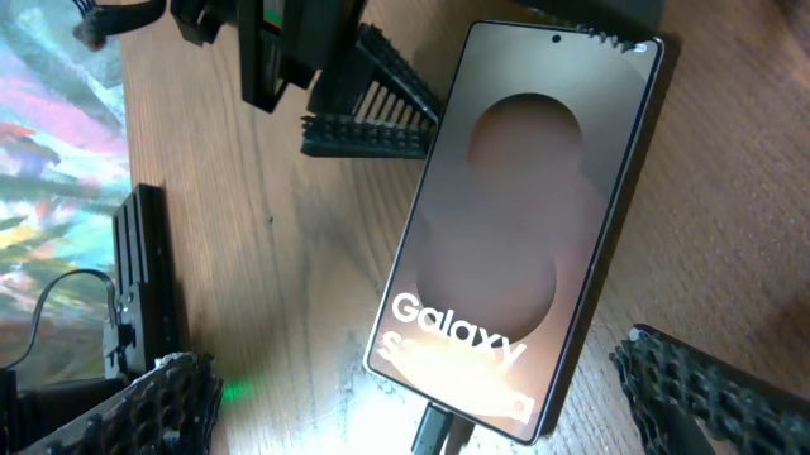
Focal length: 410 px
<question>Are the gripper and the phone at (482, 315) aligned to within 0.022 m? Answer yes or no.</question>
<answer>no</answer>
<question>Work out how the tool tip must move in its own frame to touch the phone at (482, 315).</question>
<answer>0.034 m right, then 0.034 m down, then 0.069 m forward</answer>
